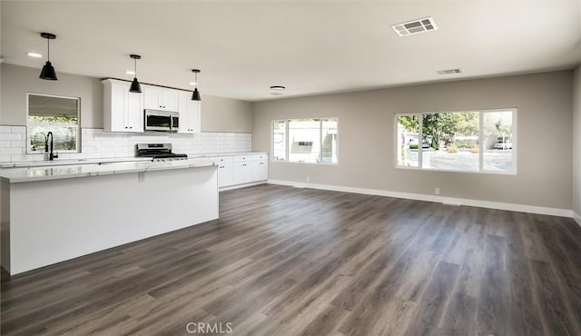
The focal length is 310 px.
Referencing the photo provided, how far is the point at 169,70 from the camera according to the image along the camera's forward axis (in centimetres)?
535

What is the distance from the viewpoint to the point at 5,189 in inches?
119

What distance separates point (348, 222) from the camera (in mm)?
4859

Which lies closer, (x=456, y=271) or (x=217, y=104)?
(x=456, y=271)

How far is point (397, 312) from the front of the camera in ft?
7.66

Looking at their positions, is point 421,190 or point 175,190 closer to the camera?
point 175,190

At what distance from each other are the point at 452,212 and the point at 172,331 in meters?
5.05

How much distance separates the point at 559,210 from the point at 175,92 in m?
7.86

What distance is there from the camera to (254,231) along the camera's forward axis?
440 cm

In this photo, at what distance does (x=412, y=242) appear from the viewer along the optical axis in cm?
395

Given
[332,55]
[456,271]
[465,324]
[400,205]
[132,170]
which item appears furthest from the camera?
[400,205]

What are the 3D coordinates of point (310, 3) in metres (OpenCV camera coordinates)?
(0.18, -1.51, 2.82)

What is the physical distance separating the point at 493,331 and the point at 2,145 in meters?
6.80

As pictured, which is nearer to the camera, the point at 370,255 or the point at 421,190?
the point at 370,255

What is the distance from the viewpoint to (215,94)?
26.8 ft

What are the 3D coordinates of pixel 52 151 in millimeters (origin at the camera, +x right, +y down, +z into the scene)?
(-4120, -290, 5332)

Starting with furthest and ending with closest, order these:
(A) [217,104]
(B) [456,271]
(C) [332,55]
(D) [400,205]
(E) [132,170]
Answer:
(A) [217,104], (D) [400,205], (C) [332,55], (E) [132,170], (B) [456,271]

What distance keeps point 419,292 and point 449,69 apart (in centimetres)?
413

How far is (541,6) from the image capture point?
2.87 m

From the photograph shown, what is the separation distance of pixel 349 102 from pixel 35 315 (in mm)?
6926

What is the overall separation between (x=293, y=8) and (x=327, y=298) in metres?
2.63

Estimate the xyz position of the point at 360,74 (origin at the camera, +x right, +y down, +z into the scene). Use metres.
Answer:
(1.29, -1.72, 5.66)

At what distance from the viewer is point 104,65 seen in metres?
5.04
